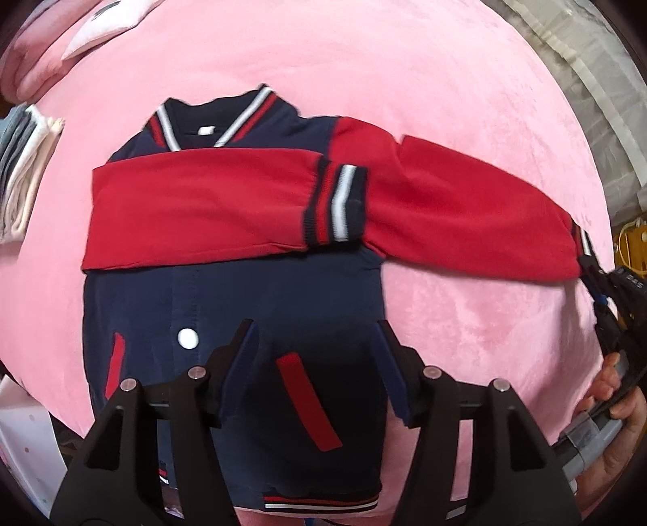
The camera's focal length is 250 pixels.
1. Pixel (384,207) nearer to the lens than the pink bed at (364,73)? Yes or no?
yes
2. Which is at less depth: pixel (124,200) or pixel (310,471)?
pixel (310,471)
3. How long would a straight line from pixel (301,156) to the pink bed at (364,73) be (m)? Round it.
0.17
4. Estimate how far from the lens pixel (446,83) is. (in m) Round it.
0.25
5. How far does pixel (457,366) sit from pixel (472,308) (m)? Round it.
0.06
